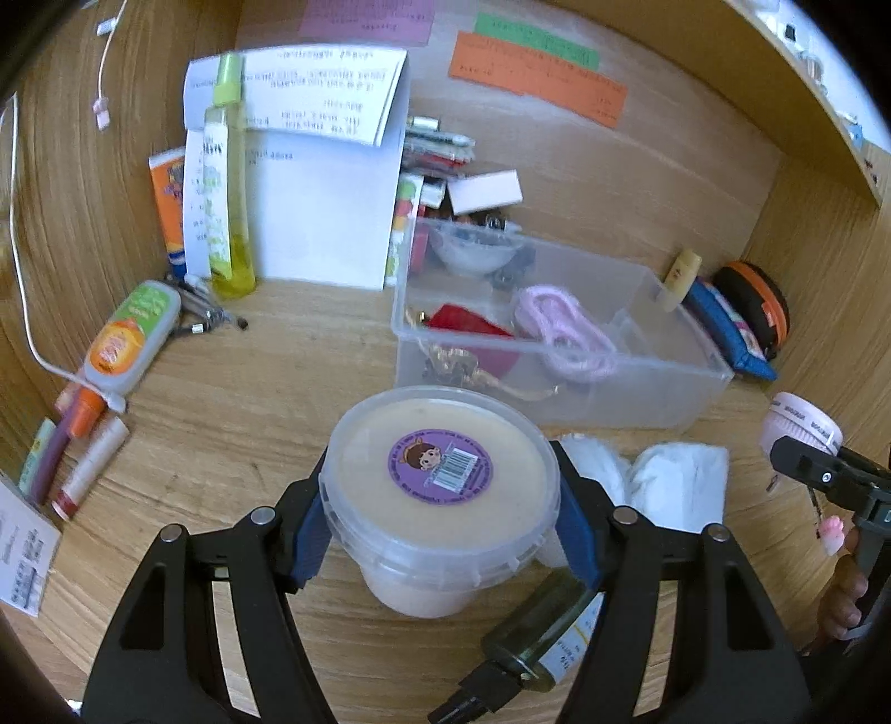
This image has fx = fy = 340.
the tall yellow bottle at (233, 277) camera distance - 254 millimeters
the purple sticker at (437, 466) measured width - 29 millimeters
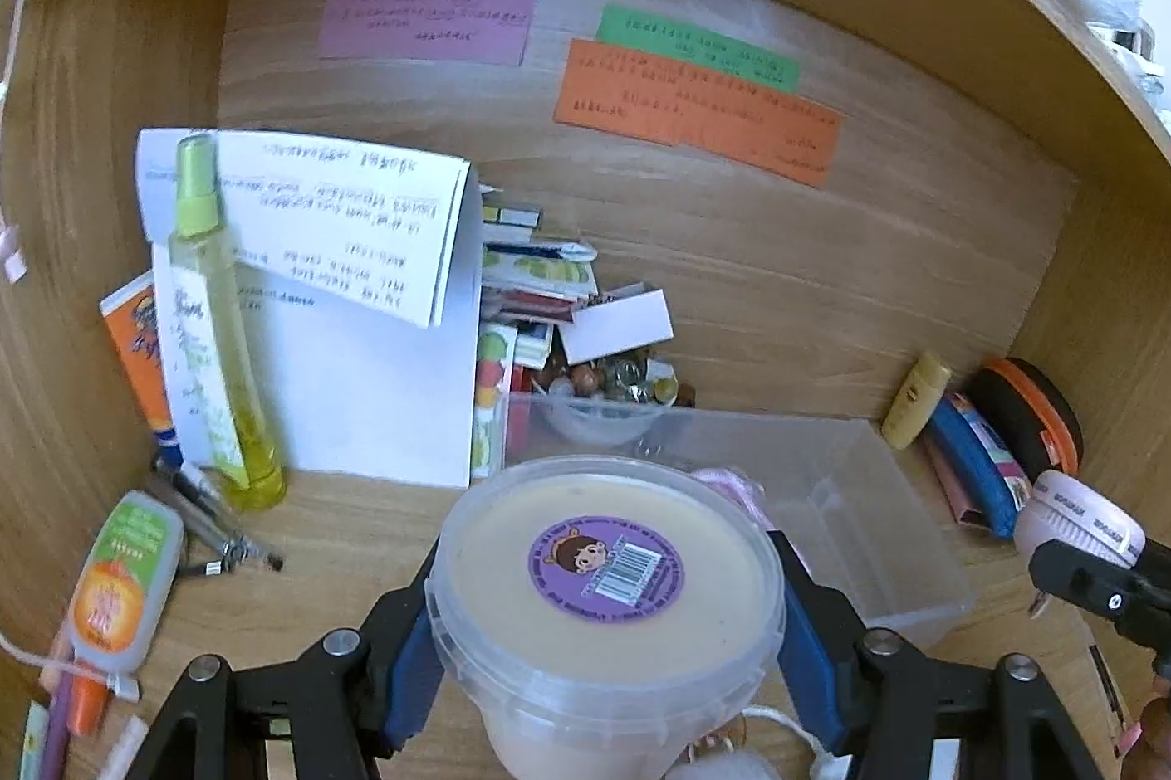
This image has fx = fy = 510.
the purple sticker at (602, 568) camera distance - 89 millimeters
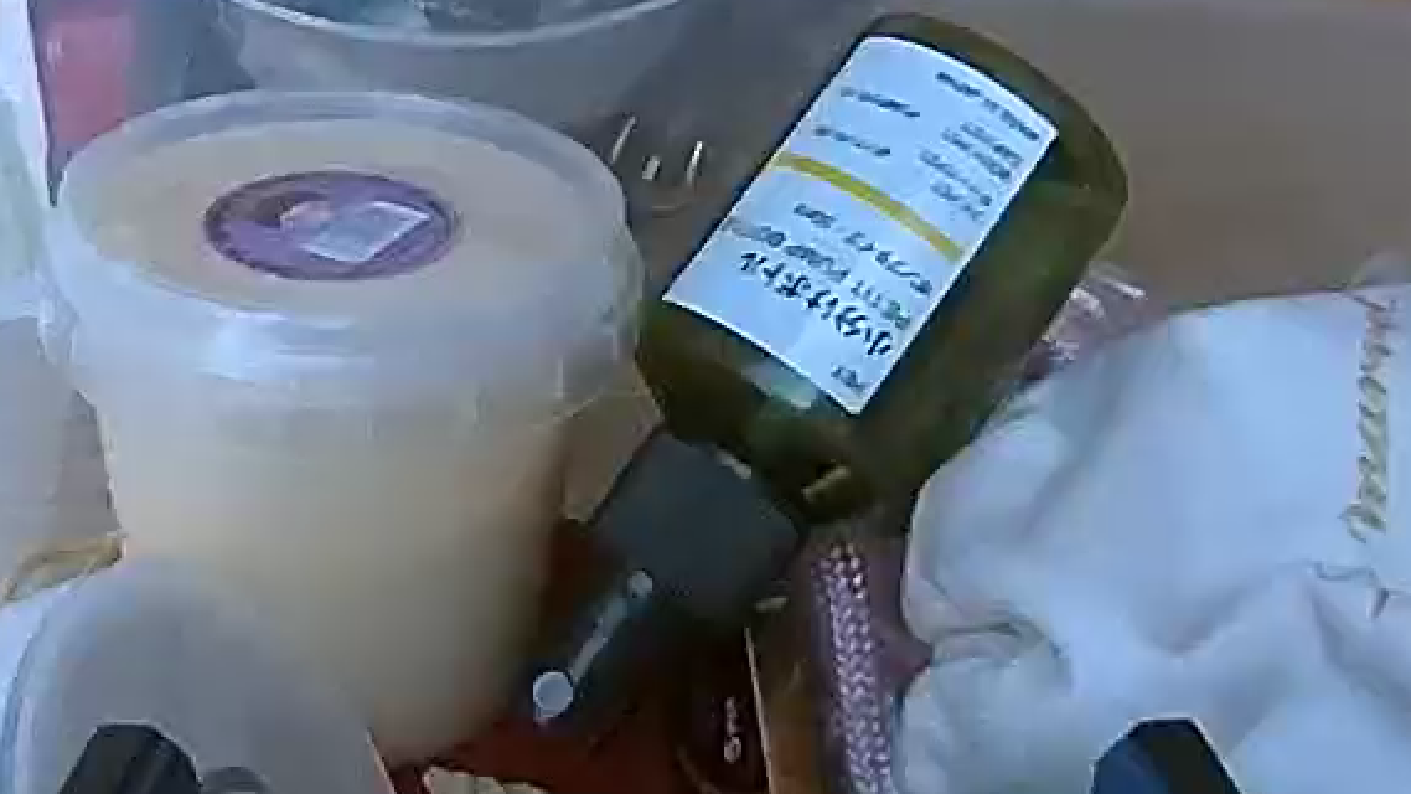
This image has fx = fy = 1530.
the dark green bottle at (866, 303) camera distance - 166 millimeters
